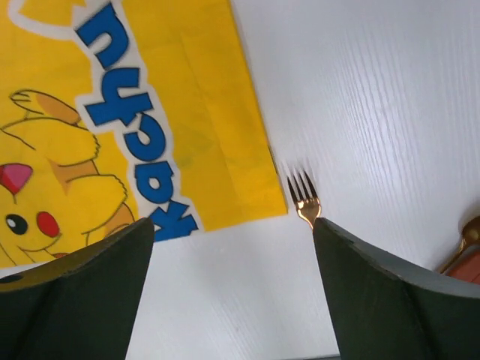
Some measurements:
Prompt: In the left-right direction, how far is the copper fork seen at [305, 198] from the fingers? [centimetres] Tell me briefly.
Response: That's 7cm to the right.

Prompt: From the jaws, how far left or right is the gold utensil seen at [470, 232]? [centimetres] Tell me briefly.
Response: Probably 21cm to the right.

Prompt: What's the forward offset of the copper fork seen at [305, 198] from the fingertips along the tool axis? [centimetres] Tell me briefly.
Response: That'd be 9cm.

Prompt: How far does the TCP still need to travel forward to reach the level of the gold utensil seen at [470, 232]? [centimetres] Tell me briefly.
Response: I'd say 5cm.

